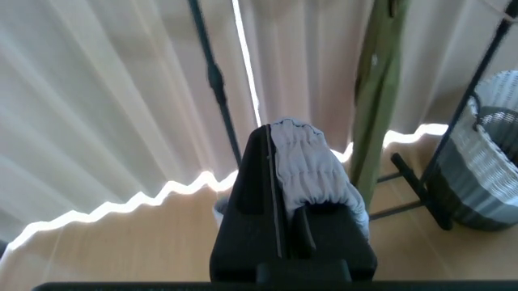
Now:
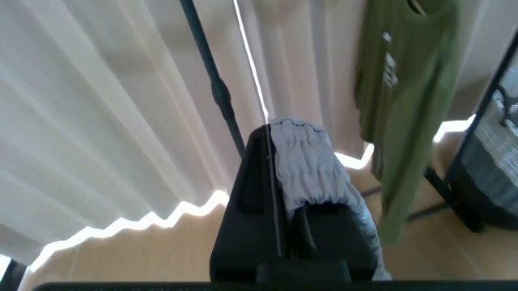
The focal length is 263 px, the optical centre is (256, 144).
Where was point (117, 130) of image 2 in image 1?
[111, 112]
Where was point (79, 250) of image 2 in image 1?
[62, 231]
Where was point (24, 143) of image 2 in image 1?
[16, 119]
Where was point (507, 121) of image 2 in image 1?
[478, 126]
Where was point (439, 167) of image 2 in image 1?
[417, 167]
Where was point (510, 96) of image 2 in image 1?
[484, 104]
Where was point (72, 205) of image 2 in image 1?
[60, 185]
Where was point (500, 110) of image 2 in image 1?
[473, 116]
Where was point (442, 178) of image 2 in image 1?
[419, 178]
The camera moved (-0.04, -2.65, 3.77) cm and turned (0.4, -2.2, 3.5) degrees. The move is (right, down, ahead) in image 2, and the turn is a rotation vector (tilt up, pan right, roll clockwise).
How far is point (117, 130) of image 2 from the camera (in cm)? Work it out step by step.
Same point in image 1: (111, 112)
Lens distortion: small
Without the rotation = (111, 112) rotated by (-0.4, 2.2, -3.5) degrees = (122, 123)
Parallax in y = 123 - 130 = -7 px, too small to triangulate
Estimated depth ≈ 90.3 cm
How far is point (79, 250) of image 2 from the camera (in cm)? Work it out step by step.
Same point in image 1: (62, 231)
Lens distortion: small
Without the rotation = (62, 231) rotated by (-0.4, 2.2, -3.5) degrees = (82, 242)
Parallax in y = 242 - 250 = -8 px, too small to triangulate
Estimated depth ≈ 130.7 cm
